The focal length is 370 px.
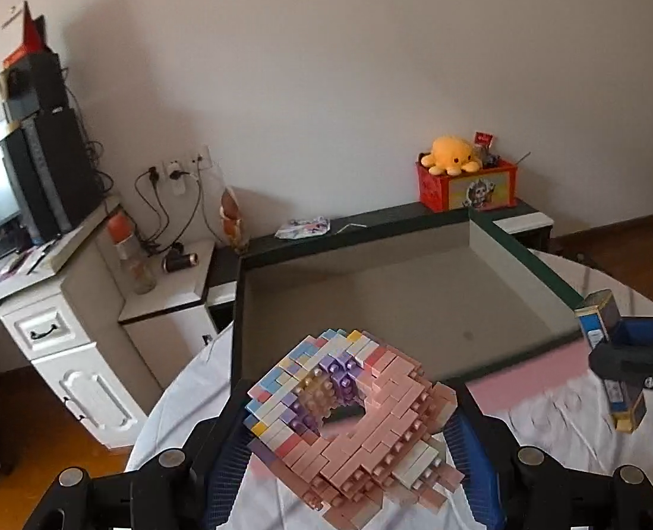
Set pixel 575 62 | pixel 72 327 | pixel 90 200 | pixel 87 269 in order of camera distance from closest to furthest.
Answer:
pixel 72 327 < pixel 87 269 < pixel 90 200 < pixel 575 62

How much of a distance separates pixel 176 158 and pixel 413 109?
2.786 feet

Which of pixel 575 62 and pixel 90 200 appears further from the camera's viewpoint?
pixel 575 62

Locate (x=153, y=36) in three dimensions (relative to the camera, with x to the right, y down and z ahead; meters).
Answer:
(-0.583, -0.768, 0.944)

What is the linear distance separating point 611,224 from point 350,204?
153.5 cm

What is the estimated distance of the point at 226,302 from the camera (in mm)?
1029

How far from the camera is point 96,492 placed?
6.0 centimetres

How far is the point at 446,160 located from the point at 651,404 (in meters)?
1.056

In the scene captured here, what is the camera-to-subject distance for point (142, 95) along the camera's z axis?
40.71 inches

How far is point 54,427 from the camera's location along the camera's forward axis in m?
1.158

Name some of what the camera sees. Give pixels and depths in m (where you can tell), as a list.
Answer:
- pink box (403, 304): 0.361 m
- blue box (593, 326): 0.138 m
- desk (47, 310): 0.750 m
- pink brick-built doughnut model (350, 435)

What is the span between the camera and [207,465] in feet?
0.234

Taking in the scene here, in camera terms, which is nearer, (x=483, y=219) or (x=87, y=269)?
(x=483, y=219)

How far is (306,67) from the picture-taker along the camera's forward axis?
109.4cm

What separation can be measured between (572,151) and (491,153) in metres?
0.522

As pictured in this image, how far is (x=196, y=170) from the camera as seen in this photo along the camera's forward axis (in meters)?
1.191

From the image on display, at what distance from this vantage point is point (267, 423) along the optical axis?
0.098 meters

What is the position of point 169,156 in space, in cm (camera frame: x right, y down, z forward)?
(-54.6, -38.0, 115.2)
